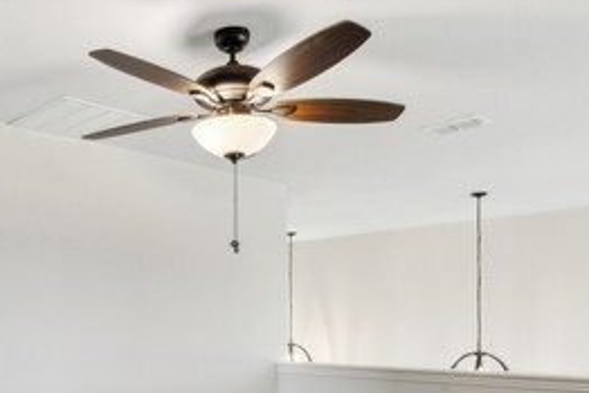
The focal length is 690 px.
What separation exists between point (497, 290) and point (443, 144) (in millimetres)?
3297

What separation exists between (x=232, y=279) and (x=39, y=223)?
1.64 m

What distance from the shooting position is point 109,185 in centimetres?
411

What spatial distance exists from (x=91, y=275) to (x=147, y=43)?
68.1 inches

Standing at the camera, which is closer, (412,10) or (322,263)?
(412,10)

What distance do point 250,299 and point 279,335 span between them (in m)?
0.45

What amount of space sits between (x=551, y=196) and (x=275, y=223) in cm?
243

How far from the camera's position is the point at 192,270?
15.1 ft

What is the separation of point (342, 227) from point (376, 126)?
3925 mm

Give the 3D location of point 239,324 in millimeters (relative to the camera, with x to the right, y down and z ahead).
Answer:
(-400, 917, 4909)

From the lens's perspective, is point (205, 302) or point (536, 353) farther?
point (536, 353)

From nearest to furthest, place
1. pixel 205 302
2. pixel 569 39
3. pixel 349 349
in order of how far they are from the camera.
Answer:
pixel 569 39
pixel 205 302
pixel 349 349

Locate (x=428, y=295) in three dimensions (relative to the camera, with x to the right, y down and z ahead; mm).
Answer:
(1383, 1097, 7823)

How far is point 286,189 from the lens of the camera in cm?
561

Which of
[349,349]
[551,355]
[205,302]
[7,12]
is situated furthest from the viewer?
[349,349]

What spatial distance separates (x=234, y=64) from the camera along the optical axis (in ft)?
8.23

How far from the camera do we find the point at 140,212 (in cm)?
429

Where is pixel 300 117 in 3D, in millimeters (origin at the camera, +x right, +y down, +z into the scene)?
(2, -274, 2649)

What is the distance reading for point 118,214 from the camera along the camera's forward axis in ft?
13.6

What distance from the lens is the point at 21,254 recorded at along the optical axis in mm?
3548

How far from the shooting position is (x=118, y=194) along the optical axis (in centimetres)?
416

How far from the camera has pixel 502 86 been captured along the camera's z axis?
351 centimetres

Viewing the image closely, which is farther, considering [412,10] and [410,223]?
[410,223]
